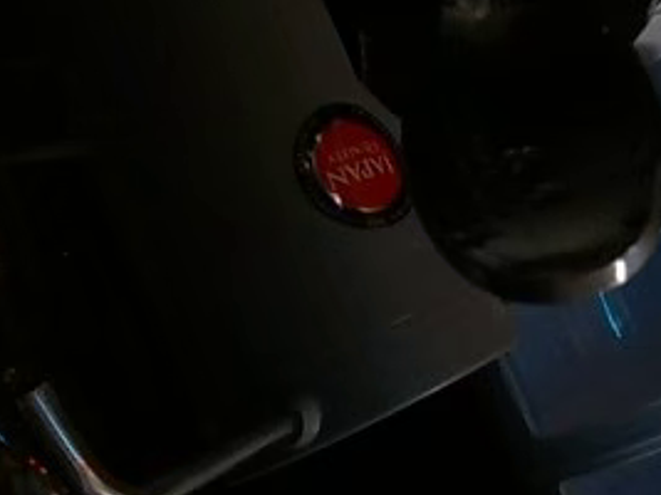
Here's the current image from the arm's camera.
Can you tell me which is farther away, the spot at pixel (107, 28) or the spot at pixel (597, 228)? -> the spot at pixel (107, 28)
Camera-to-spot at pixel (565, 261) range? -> roughly 3.3in
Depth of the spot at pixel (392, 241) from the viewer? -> roughly 13.9in
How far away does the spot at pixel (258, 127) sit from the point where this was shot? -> roughly 13.8in
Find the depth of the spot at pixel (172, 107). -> roughly 14.0in
